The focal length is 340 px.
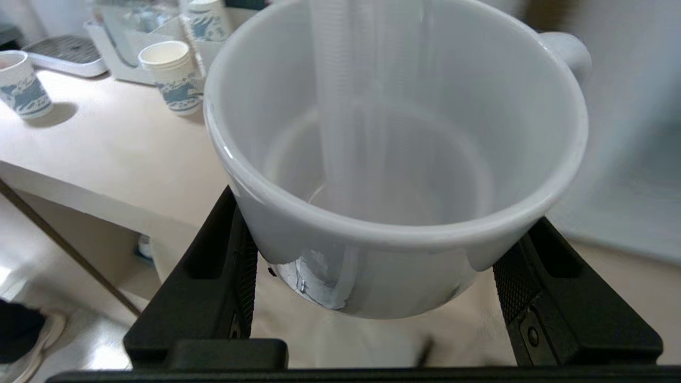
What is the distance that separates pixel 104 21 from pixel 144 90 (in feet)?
0.40

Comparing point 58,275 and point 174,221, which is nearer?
point 174,221

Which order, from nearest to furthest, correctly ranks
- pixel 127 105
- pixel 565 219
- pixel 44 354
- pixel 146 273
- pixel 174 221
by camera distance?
pixel 565 219 → pixel 174 221 → pixel 127 105 → pixel 146 273 → pixel 44 354

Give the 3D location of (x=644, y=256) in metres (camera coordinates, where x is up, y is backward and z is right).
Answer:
(-0.073, -0.379, 0.331)

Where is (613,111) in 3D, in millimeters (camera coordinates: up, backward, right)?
(64, -280, 219)

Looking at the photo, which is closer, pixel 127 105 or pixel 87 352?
pixel 127 105

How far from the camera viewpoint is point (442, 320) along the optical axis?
1.190ft

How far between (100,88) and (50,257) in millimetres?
505

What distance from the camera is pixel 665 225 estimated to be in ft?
1.15

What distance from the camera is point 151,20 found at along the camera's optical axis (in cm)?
59.0

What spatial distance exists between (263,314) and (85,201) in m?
0.44

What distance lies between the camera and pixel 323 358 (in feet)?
2.40

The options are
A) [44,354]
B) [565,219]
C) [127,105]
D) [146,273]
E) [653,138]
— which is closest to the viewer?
[653,138]

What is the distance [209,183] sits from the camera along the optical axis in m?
0.48

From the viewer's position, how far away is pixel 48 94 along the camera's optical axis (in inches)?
23.59

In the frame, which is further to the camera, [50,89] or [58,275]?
[58,275]

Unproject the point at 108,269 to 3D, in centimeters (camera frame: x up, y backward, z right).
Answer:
(-20.3, -88.0, -60.2)

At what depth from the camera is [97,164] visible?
1.657ft

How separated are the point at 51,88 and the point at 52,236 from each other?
1.010ft

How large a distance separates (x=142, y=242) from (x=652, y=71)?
1036 mm

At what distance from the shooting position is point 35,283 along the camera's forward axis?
136.1 cm

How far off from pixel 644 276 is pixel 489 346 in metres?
0.18

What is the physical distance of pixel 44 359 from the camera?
3.888 feet
